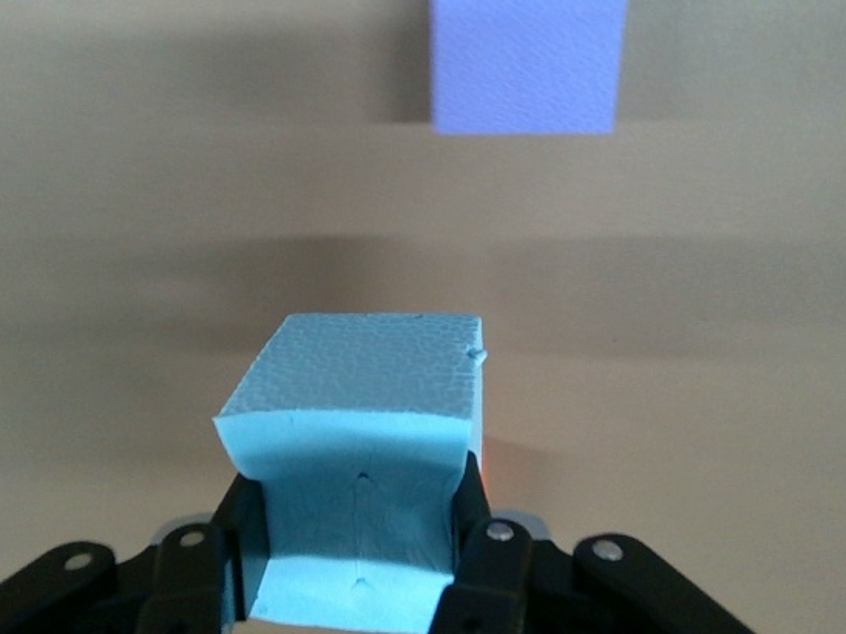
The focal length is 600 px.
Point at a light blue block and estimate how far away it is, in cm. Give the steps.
Location: (354, 417)
Edges: (238, 467), (462, 474)
Span in pixels = sqrt((462 - 238)^2 + (474 - 467)^2) = 224 px
Actual span ≈ 5.0 cm
Depth = focal length * actual span / span in pixels = 600 * 5.0 / 224 = 13.4 cm
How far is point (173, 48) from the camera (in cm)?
25.8
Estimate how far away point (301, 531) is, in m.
0.134
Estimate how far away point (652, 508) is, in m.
0.342
